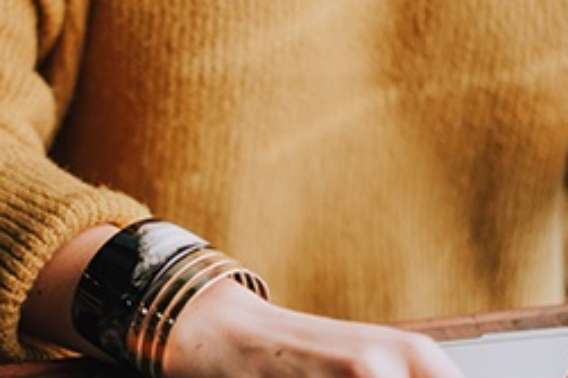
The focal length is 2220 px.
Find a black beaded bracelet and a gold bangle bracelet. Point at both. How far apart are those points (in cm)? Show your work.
Black beaded bracelet: at (143, 286), depth: about 91.4 cm
Gold bangle bracelet: at (177, 299), depth: about 90.1 cm
Gap across the image: about 1.6 cm
Depth gap = 91.4 - 90.1 = 1.3 cm
Distance = sqrt(gap across the image^2 + depth gap^2) = sqrt(1.6^2 + 1.3^2) = 2.1 cm
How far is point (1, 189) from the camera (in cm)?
95.4
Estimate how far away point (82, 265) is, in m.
0.94
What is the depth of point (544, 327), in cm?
97.5
